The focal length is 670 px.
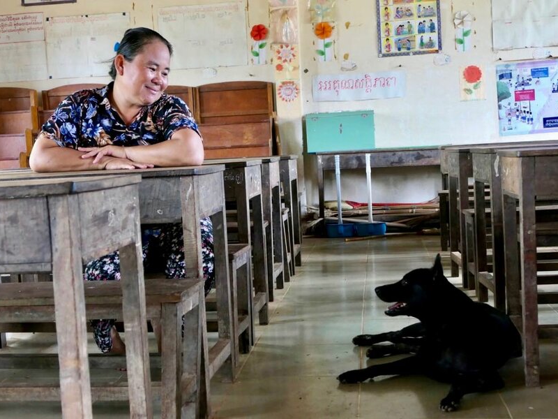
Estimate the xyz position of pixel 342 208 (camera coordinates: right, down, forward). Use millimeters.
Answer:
(642, -11, 6806)

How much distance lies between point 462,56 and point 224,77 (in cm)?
250

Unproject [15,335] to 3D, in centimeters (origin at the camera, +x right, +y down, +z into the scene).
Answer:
(-129, 62, 325)

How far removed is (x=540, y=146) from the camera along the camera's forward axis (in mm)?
2613

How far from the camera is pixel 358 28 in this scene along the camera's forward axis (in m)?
7.04

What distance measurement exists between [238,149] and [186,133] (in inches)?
179

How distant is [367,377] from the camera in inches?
90.3

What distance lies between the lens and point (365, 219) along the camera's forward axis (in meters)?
6.57

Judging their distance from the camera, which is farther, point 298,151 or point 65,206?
point 298,151

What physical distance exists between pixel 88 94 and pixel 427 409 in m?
1.64

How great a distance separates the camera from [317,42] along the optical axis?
23.2 ft

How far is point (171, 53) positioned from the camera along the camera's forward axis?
255cm

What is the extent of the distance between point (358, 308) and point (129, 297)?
80.7 inches

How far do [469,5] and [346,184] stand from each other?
222 cm

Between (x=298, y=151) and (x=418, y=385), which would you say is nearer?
(x=418, y=385)

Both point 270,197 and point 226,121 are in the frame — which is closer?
point 270,197

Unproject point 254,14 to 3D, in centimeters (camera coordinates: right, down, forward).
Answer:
(-26, -208, 711)

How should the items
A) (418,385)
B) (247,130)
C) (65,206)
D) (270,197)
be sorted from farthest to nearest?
(247,130) → (270,197) → (418,385) → (65,206)

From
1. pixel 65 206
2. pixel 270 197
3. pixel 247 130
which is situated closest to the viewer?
pixel 65 206

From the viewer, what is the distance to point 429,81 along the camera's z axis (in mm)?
6984

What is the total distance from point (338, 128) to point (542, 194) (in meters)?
4.82

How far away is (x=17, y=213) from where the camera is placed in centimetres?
115

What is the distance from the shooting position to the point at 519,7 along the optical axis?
22.3 ft
